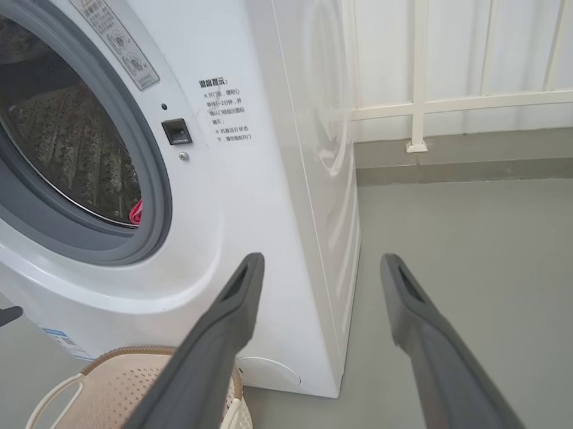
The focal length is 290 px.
Input: the point at x=471, y=169 or the point at x=262, y=222 nearer to camera
Output: The nearer one is the point at x=262, y=222.
Input: how far away is the point at x=471, y=169 from the point at x=262, y=222
[millimetres]
Output: Estimated: 984mm.
Input: Camera-wise, the point at x=345, y=278 or the point at x=403, y=138, which is closer?
Output: The point at x=345, y=278 is the nearer one.
Input: Let me check the distance from the point at x=286, y=22 to the point at x=284, y=152. [millimetres]
Output: ~109mm
Input: Say which is nearer to the lens: the point at x=286, y=22 or the point at x=360, y=373.
Output: The point at x=286, y=22, I think.
Input: Length of the straight line joining the point at x=345, y=278 and the point at x=403, y=138 (millimetres)?
Output: Best guess: 917mm.
Input: What's the depth of the point at x=284, y=152 in this frame (millimetres)?
Output: Its depth is about 254mm.
